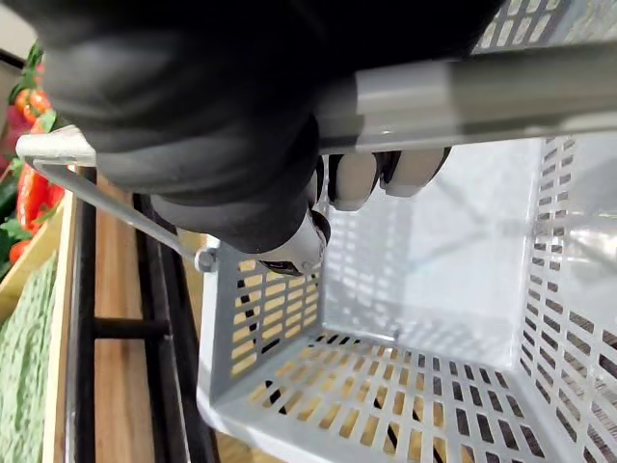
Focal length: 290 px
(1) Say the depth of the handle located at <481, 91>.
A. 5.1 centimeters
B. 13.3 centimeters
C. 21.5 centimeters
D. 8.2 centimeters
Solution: A
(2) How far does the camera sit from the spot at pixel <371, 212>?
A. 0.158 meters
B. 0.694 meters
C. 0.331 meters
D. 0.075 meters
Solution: C
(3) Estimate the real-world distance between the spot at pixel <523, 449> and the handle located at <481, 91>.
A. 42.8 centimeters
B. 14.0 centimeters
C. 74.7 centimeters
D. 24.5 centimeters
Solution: D
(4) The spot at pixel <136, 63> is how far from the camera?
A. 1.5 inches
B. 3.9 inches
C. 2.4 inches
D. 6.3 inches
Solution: A
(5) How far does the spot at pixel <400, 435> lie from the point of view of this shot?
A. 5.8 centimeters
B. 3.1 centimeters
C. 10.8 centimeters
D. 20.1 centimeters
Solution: D
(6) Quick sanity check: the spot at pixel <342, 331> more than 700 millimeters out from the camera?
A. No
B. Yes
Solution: A
